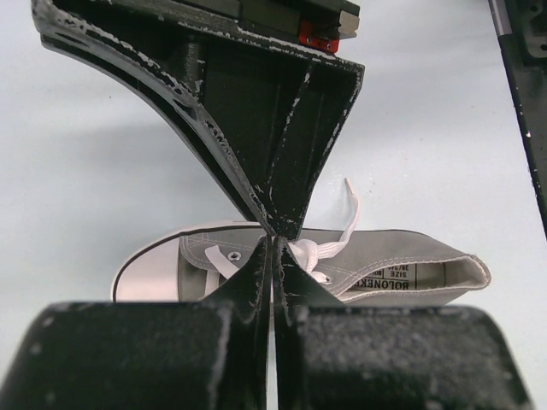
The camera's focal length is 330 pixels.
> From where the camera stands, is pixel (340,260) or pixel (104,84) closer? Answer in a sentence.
That's pixel (340,260).
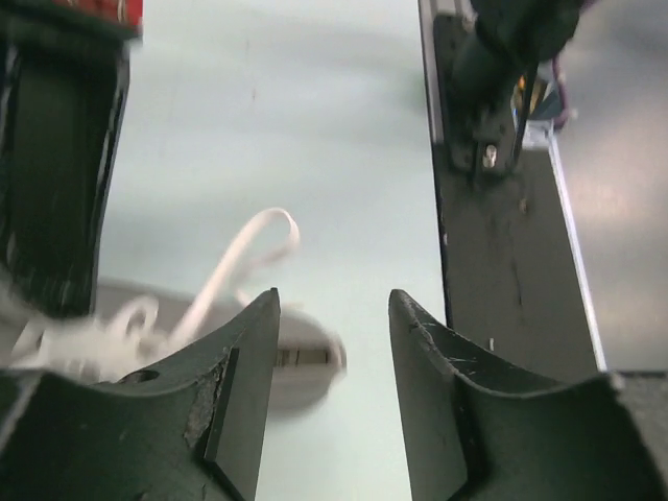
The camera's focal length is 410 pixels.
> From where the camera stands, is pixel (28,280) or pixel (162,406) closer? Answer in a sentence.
That's pixel (162,406).
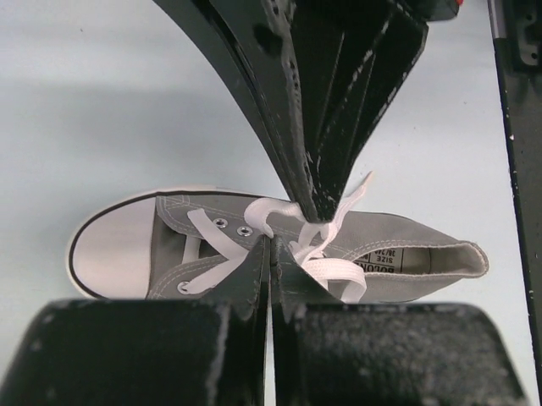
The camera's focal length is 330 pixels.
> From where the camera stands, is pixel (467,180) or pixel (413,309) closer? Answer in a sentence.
That's pixel (413,309).
